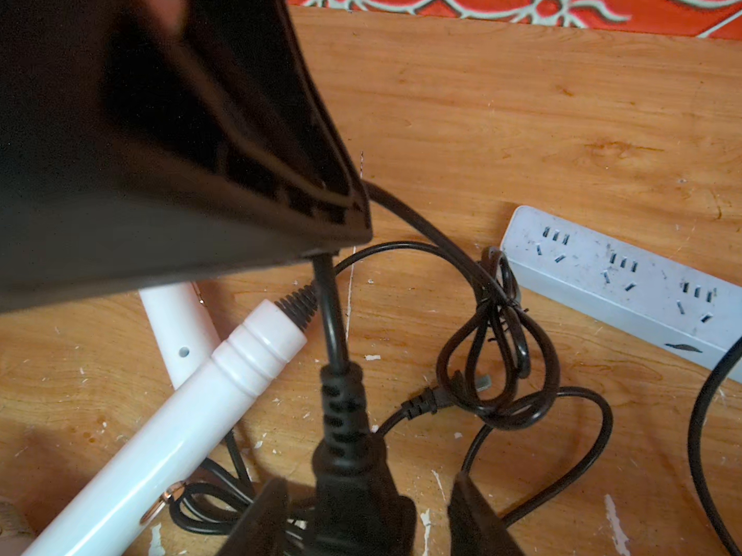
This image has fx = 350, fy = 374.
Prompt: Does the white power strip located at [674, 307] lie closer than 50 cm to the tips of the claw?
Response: Yep.

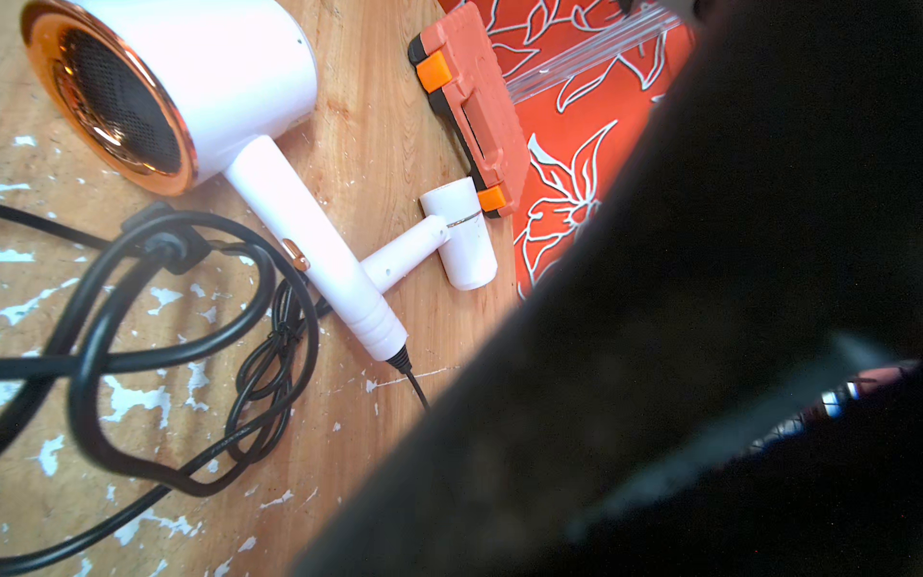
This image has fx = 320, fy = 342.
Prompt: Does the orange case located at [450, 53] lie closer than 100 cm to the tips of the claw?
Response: Yep.

